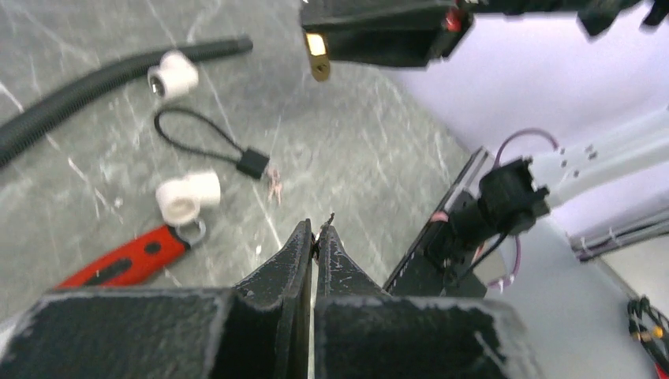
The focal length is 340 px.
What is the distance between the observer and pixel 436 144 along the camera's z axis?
0.675 meters

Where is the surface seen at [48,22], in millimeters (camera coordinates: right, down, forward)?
(-330, -195, 390)

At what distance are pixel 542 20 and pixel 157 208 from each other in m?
0.680

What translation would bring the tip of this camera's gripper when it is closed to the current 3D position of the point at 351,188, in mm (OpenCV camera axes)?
(32, -22, 339)

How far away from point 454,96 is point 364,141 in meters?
0.304

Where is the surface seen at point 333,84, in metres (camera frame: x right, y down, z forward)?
(-0.001, -0.192, 0.607)

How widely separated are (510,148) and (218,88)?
23.70 inches

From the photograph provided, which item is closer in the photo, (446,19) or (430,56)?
(446,19)

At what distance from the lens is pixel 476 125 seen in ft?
2.444

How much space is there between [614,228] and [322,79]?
73.4 centimetres

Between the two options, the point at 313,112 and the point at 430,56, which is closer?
the point at 430,56

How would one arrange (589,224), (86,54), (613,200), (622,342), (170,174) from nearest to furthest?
(170,174)
(86,54)
(622,342)
(613,200)
(589,224)

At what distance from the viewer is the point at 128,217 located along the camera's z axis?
320mm

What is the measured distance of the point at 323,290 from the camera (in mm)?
80

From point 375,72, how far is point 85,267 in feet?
1.992

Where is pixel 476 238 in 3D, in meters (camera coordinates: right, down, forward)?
(0.212, 0.070, 0.503)

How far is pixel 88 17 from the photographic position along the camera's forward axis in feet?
1.384

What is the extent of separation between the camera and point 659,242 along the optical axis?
799 mm

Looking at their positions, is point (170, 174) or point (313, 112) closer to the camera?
point (170, 174)

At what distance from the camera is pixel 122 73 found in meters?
0.379

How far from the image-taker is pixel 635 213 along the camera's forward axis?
643 mm

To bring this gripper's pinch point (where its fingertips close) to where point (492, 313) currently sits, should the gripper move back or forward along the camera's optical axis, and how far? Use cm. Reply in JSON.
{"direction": "back", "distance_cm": 11.6}

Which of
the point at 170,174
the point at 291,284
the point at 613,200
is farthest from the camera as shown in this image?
the point at 613,200

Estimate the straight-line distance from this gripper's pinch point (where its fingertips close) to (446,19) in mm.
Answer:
138

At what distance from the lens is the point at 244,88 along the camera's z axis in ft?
1.612

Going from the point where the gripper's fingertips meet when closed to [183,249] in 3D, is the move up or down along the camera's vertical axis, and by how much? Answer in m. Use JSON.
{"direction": "down", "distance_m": 0.037}

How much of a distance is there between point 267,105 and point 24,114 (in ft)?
0.885
